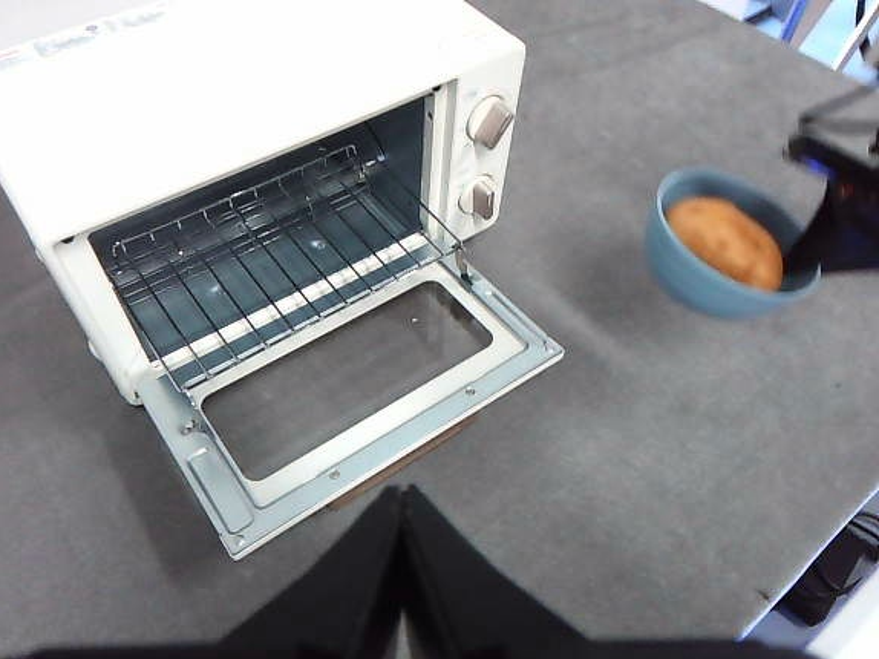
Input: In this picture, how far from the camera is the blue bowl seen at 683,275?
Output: 50.2 centimeters.
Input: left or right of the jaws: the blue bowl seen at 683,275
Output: Right.
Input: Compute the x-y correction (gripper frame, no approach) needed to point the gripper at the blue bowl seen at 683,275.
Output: Right by 20.2 centimeters and down by 4.1 centimeters.
